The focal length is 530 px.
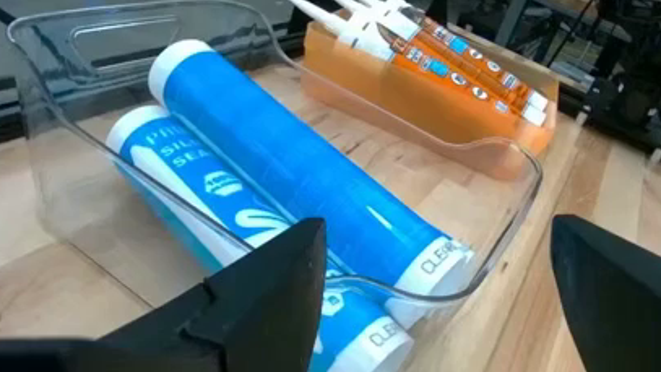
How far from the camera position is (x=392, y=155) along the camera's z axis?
0.484 metres

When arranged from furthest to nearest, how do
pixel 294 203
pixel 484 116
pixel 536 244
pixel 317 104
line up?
1. pixel 317 104
2. pixel 484 116
3. pixel 536 244
4. pixel 294 203

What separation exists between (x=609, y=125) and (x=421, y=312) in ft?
1.882

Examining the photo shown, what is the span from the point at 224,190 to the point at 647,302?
9.91 inches

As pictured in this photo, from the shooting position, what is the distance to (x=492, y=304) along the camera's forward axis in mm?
354

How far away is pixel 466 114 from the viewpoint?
0.481 metres

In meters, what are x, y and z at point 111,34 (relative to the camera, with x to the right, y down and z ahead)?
(-0.131, -0.092, 0.330)

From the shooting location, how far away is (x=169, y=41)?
14.22 inches

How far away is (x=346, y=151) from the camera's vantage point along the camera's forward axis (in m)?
0.469

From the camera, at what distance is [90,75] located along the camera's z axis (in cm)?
34.3

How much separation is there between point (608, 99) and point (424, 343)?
566 millimetres

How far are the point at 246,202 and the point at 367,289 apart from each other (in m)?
0.085

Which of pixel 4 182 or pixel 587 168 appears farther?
pixel 587 168

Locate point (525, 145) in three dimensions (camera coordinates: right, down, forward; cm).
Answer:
(18.4, -3.8, 47.5)

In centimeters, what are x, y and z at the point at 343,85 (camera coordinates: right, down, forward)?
(1.4, -10.0, 51.6)

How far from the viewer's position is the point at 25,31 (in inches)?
11.48

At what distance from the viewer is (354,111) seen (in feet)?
1.704

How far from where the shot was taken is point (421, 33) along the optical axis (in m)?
0.558

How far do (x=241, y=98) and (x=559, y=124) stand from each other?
0.506 meters

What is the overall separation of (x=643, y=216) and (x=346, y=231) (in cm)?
39.9

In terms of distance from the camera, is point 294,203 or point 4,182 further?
point 4,182

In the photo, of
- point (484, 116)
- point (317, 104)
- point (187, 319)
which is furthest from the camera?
point (317, 104)
